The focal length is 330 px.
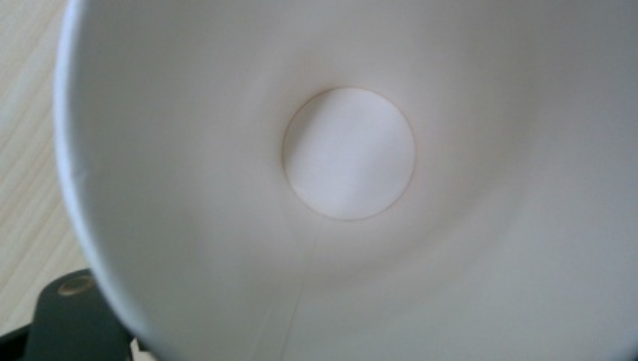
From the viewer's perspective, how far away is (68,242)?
159 millimetres

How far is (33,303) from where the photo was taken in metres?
0.162

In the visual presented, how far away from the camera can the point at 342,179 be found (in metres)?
0.154

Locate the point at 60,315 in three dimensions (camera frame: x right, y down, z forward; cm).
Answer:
(-4.4, 2.3, 5.5)

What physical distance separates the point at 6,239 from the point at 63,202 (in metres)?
0.035

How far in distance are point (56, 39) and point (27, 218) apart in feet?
0.287

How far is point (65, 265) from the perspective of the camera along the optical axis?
0.525 feet

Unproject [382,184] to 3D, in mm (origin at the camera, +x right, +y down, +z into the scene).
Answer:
(30, 2, 154)

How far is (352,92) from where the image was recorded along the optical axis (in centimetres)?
14.7

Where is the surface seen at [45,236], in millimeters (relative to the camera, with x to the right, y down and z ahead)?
(-135, 28, 159)

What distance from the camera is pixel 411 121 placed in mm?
146

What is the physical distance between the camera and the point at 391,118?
0.149 metres

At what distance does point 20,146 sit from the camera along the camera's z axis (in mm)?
156

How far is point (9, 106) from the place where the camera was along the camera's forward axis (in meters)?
0.155
